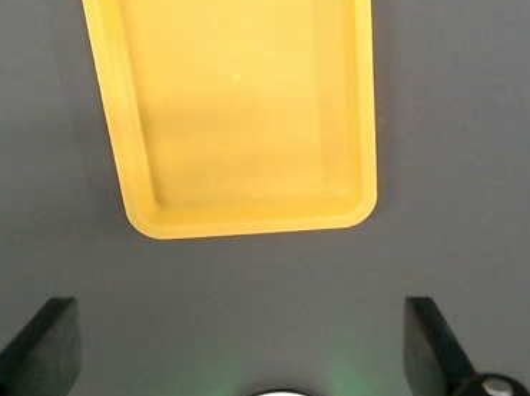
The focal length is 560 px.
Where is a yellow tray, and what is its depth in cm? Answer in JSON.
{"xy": [229, 6], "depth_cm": 53.7}
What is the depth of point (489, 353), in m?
0.671
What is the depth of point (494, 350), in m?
0.669
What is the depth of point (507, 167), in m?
0.587
